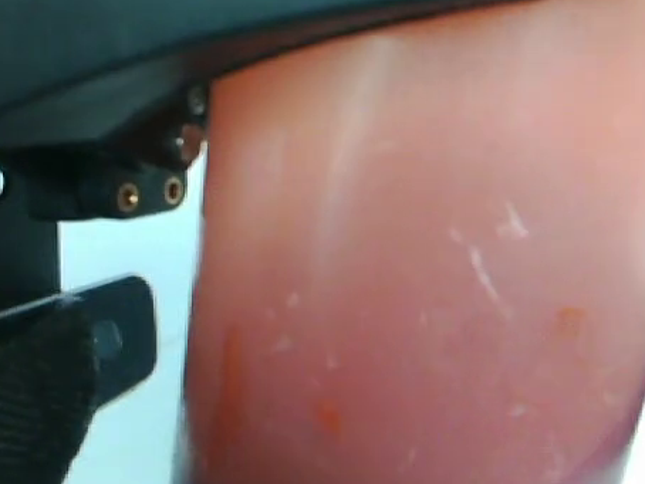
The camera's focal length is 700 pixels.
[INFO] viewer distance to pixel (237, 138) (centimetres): 8.2
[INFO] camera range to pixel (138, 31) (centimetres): 6.4
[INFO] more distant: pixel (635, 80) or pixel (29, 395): pixel (29, 395)
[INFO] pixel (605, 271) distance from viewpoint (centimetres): 7.8
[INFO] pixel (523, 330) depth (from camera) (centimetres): 7.8
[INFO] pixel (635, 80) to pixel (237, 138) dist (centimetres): 4.4
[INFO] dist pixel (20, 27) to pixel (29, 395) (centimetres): 5.9
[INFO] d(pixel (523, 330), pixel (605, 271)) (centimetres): 1.1
